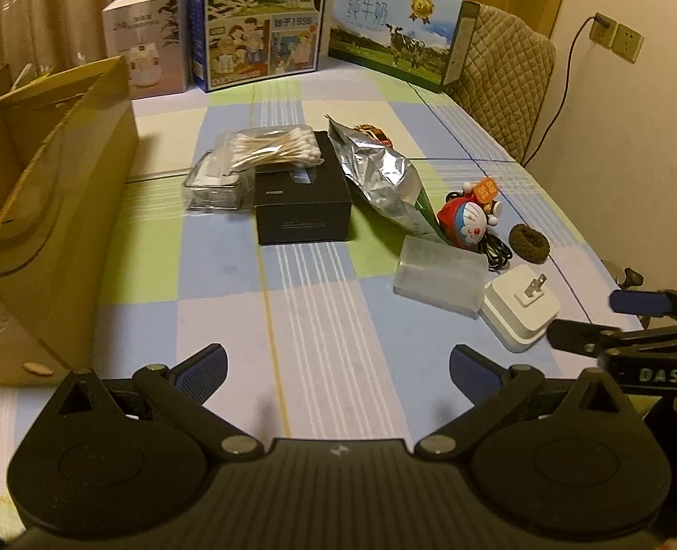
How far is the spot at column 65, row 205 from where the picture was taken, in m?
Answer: 0.180 metres
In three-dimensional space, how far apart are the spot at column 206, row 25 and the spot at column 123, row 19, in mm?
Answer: 147 millimetres
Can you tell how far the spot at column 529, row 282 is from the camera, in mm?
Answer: 254 millimetres
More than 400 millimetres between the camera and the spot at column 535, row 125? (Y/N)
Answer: Y
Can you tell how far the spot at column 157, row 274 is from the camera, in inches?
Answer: 10.1 inches
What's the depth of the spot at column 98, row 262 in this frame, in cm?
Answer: 24.0 centimetres
